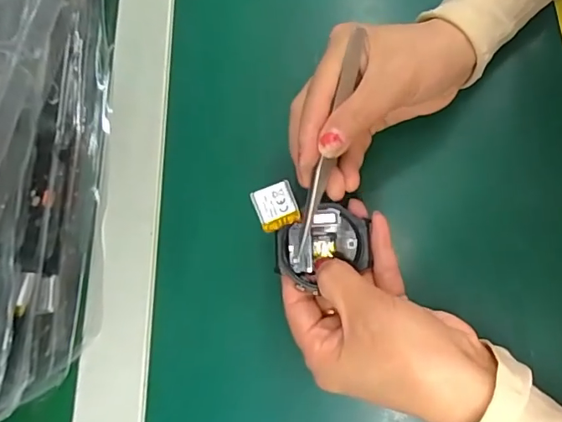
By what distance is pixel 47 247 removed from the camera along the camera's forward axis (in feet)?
1.04

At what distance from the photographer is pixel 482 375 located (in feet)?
0.71

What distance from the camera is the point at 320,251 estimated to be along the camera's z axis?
280mm

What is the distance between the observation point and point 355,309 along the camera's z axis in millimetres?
235

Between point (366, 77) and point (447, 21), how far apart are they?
65mm

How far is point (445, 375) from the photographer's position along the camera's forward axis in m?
0.22

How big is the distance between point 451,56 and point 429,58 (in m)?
0.02

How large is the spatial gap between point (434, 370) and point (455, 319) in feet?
0.14

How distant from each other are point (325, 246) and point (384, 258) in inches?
1.36

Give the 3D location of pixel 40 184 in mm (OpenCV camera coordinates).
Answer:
(-140, -18, 320)

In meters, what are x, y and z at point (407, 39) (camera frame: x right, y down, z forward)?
(0.071, -0.096, 0.252)

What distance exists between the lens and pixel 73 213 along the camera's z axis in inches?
13.53

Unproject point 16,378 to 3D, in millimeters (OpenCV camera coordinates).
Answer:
(-134, 85, 292)

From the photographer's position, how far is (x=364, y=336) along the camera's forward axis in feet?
0.76

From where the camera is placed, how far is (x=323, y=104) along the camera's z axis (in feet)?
0.82

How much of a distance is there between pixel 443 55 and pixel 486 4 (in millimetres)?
50

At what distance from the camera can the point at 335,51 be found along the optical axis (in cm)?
25.4

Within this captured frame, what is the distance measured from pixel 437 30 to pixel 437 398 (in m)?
0.19
